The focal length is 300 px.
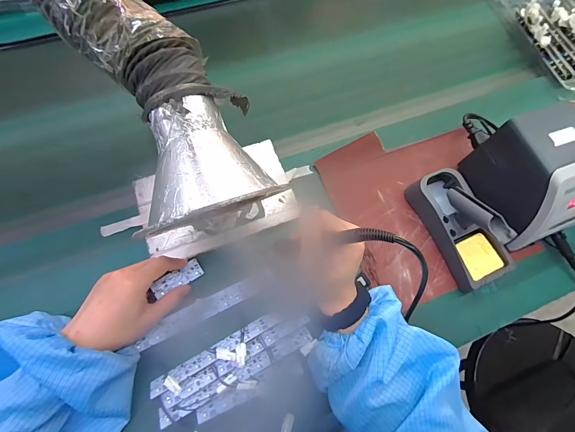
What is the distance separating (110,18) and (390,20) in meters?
0.582

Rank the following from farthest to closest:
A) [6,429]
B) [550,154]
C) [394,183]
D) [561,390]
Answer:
[561,390]
[394,183]
[550,154]
[6,429]

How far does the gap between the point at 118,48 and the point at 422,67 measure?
0.536m

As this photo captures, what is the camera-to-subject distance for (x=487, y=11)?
2.161 ft

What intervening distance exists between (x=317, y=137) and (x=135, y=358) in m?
0.404

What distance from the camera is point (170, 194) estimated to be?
28.2cm

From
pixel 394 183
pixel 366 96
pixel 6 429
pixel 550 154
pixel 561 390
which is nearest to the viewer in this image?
pixel 6 429

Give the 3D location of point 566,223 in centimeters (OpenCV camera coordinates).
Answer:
(38.8, 1.1, 42.1)

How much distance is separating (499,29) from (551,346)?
2.332 ft

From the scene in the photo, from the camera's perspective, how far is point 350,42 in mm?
621

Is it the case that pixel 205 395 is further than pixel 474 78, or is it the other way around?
pixel 474 78

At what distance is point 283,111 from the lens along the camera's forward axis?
516 millimetres

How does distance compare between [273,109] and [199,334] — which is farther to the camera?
[273,109]

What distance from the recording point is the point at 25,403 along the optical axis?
0.964ft

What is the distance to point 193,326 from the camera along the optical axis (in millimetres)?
383

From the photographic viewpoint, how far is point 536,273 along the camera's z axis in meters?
0.452

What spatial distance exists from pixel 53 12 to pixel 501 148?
53.6 centimetres

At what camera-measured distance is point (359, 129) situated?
20.45 inches

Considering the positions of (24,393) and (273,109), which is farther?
(273,109)

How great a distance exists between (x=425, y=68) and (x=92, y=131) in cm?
61.6

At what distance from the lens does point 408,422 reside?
318 millimetres

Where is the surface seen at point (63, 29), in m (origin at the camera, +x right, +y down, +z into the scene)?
(-0.225, -0.187, 0.305)

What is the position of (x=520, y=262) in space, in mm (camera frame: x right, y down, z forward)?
(344, 69, 449)
